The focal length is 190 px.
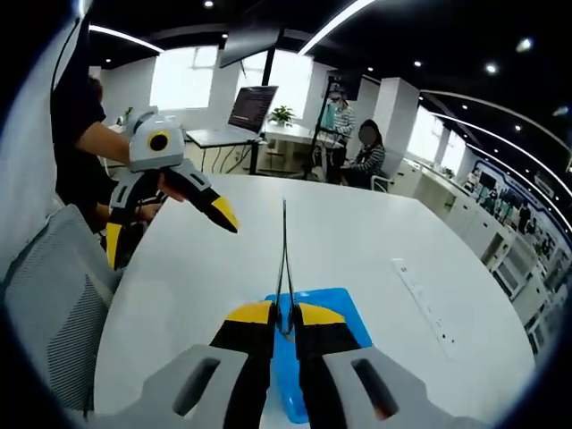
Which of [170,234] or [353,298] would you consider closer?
[353,298]

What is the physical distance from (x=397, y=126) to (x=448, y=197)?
199.9 cm

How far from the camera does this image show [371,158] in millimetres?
1813

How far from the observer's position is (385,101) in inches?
127.10

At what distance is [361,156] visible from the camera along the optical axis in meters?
2.008

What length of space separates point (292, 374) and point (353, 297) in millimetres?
180

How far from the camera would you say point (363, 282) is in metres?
0.338

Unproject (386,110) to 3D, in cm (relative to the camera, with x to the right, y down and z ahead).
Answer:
(219.0, -239.5, 325.9)

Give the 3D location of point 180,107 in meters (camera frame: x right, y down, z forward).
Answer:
(-2.526, -2.607, 3.346)

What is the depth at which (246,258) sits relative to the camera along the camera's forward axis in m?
0.341

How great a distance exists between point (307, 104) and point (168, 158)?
4.416 meters

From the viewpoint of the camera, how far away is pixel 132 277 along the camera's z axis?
23.1 centimetres

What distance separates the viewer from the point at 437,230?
628mm

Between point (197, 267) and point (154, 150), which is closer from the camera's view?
point (154, 150)

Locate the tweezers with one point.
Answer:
(284,255)

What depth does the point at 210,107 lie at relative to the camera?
138.49 inches

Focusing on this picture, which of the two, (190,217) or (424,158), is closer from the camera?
(190,217)

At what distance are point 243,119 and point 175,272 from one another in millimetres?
762
